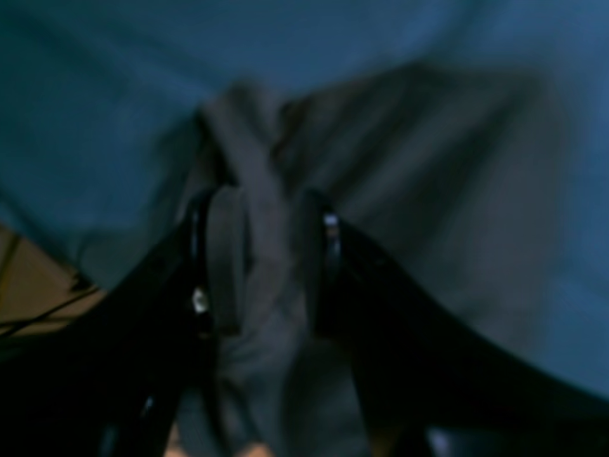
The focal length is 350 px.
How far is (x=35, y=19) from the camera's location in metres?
0.267

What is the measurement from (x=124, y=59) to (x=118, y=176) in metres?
0.090

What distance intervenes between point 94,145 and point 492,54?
274 millimetres

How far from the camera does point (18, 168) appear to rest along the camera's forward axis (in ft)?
0.841

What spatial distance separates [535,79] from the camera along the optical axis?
0.680 feet

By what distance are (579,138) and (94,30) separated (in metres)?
0.338

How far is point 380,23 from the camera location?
227 mm

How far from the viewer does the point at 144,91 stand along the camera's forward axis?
0.815 ft

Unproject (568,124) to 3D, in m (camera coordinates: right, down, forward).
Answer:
(0.144, -0.057, 0.206)

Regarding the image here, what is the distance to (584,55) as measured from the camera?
0.672 ft

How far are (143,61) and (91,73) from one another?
46 millimetres

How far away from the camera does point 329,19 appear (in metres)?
0.231

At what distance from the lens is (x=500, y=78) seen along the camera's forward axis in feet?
0.684

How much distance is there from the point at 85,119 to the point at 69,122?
0.047 feet

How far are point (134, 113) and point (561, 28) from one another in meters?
0.274

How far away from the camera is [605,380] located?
0.189m

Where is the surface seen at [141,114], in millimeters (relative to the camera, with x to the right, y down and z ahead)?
(-121, -85, 248)

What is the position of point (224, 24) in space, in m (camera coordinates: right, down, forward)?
(-0.057, -0.146, 0.244)
